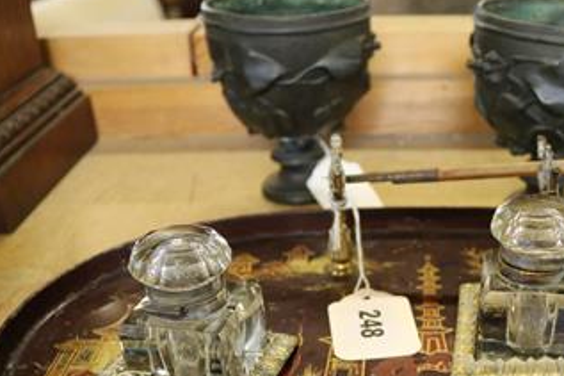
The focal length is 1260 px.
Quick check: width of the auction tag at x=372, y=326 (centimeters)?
3.9 cm

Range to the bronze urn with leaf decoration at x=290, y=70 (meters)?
0.677 m

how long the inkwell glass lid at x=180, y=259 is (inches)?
1.6 in

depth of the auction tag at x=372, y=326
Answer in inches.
21.9 in

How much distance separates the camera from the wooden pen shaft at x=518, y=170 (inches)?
23.0 in

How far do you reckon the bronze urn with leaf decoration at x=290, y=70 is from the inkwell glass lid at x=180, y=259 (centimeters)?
21.2 cm

